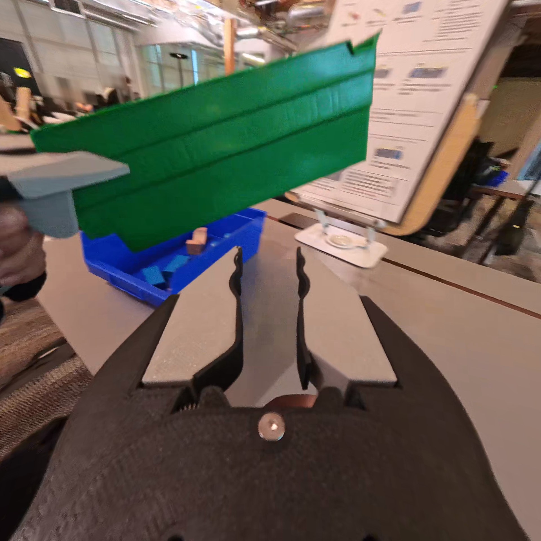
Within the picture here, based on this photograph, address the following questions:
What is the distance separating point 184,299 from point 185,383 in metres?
0.037

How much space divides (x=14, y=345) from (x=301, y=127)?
1.667 m

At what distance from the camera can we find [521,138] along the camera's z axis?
4706 mm

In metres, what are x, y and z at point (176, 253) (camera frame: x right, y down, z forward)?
(-0.219, -0.040, 0.530)

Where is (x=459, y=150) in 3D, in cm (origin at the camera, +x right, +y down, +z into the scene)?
(31.8, -20.2, 38.1)

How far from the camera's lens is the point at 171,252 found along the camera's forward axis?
0.535 m

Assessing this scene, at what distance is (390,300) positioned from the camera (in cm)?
45.6

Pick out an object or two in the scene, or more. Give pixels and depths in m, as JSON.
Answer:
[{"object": "poster stand", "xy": [339, 243], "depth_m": 0.627}, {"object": "grey table", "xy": [439, 336], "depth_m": 0.388}, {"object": "blue bin", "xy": [122, 260], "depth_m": 0.452}]

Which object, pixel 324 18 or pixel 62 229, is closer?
pixel 62 229

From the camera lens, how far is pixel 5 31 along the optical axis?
4295 millimetres

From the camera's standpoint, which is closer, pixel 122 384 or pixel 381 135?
pixel 122 384

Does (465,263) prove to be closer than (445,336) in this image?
No

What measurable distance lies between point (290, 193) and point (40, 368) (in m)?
1.360

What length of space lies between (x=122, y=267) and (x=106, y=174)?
0.351 metres

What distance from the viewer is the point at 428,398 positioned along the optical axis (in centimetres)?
5.9

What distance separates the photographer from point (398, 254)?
0.621 meters

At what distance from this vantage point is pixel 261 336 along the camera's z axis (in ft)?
1.178

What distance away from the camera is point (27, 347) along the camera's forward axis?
1.121 metres
